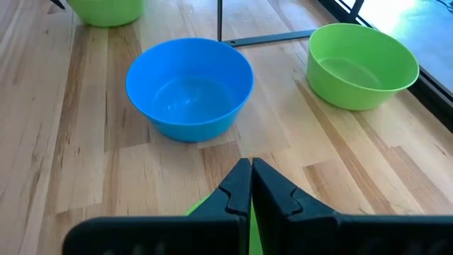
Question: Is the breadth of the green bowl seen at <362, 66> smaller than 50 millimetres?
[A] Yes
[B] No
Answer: B

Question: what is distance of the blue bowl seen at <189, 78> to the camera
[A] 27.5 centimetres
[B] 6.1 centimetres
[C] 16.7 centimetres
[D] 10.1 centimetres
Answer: A

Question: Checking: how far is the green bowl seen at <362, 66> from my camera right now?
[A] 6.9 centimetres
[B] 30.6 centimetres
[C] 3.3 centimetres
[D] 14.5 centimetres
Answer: B

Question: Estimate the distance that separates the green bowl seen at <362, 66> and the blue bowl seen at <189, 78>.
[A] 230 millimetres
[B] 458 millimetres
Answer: A

